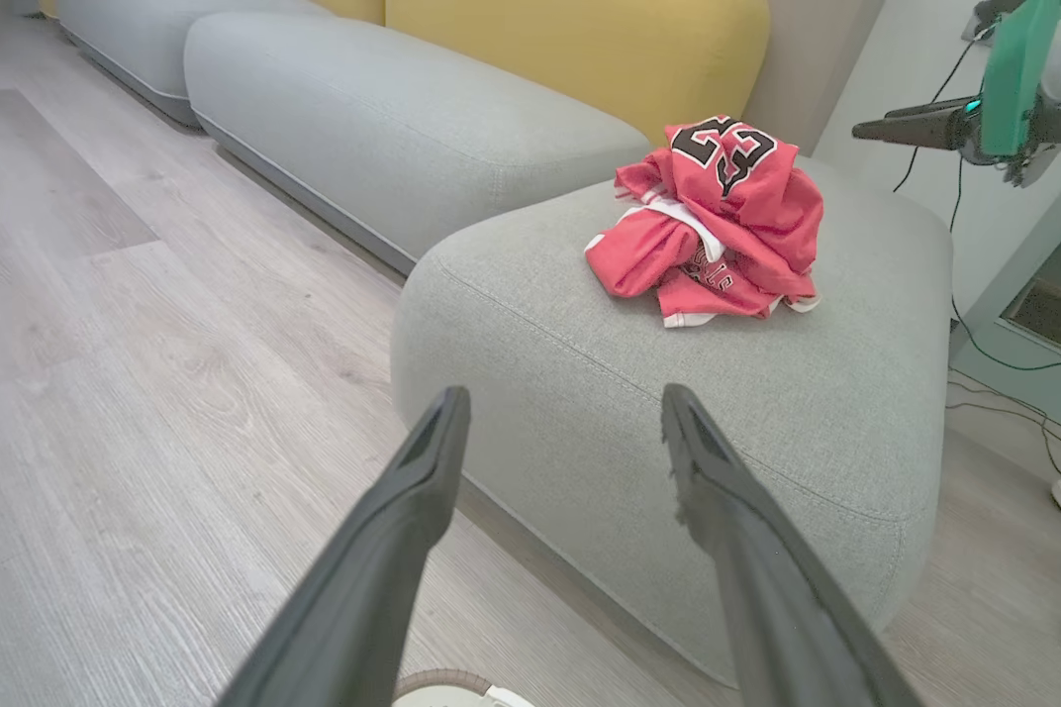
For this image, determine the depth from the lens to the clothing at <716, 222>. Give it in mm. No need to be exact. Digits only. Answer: 431
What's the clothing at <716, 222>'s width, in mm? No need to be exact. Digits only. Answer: 197
